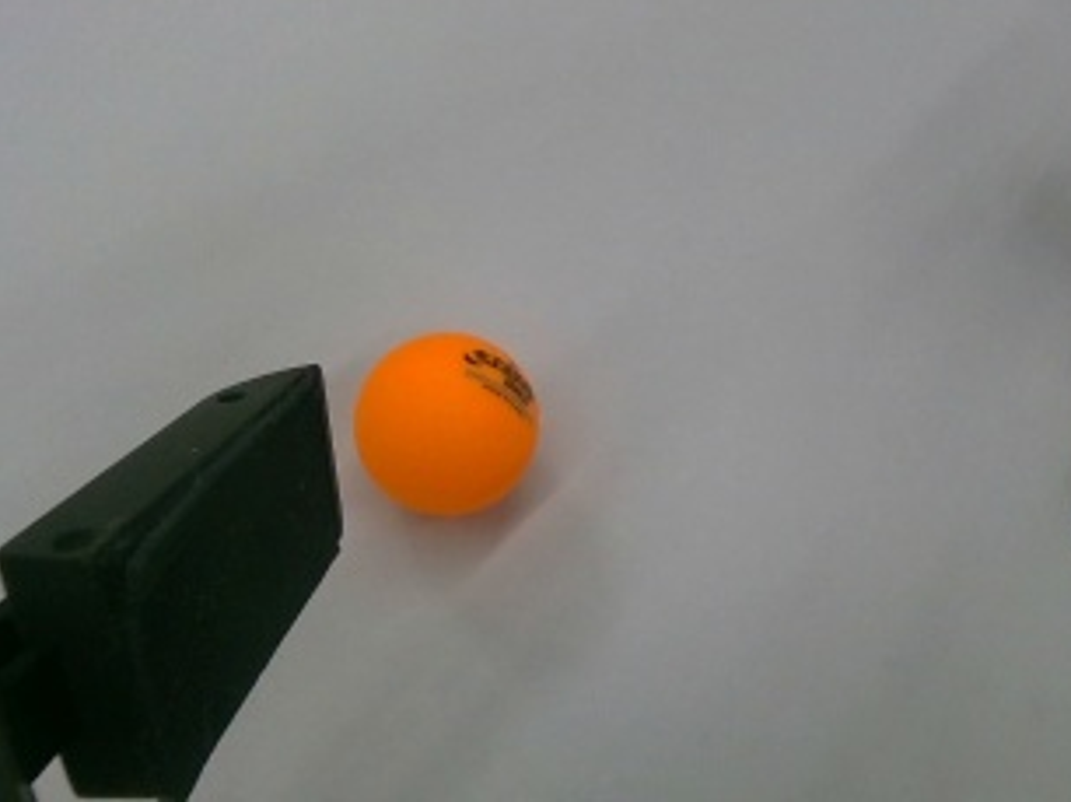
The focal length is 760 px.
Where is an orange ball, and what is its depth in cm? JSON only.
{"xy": [449, 422], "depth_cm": 15.5}
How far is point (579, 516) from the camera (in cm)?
18.8
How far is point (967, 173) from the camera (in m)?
0.28
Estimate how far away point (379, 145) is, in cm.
22.8
